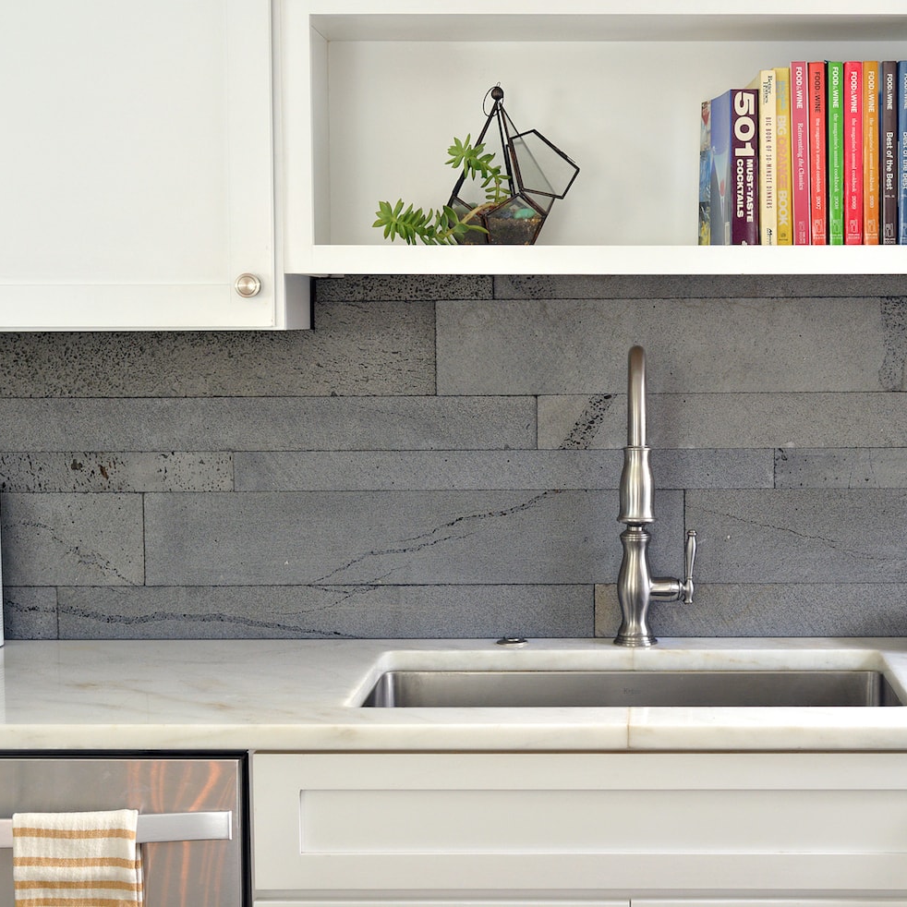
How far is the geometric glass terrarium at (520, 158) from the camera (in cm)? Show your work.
Edge pixels: (507, 110), (459, 242)
Physical size ≈ 22.6 cm
Size in the image = √((507 − 459)² + (242 − 110)²) = 140 px
Focal length ≈ 1150 px
Distance from the camera = focal length × physical size ÷ size in the image = 1150 × 22.6 ÷ 140 = 185.6 cm
